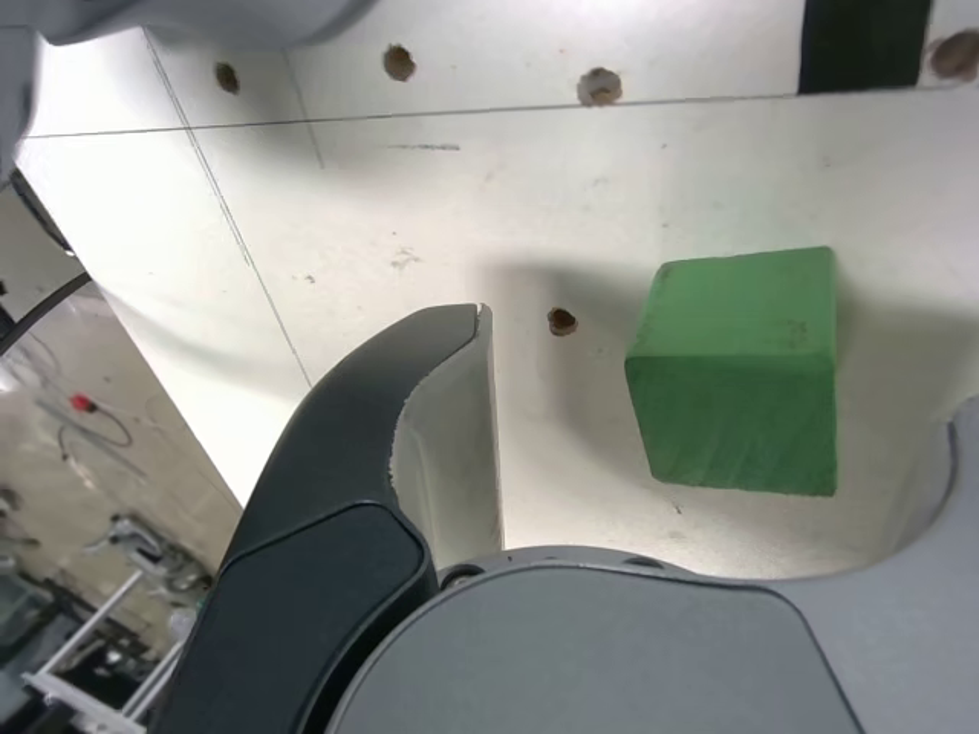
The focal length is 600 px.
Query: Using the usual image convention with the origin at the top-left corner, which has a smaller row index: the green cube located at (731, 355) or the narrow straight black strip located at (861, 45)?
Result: The narrow straight black strip
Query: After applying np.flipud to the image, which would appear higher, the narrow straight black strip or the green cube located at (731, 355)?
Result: The green cube
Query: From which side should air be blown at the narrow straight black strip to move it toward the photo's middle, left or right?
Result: Right
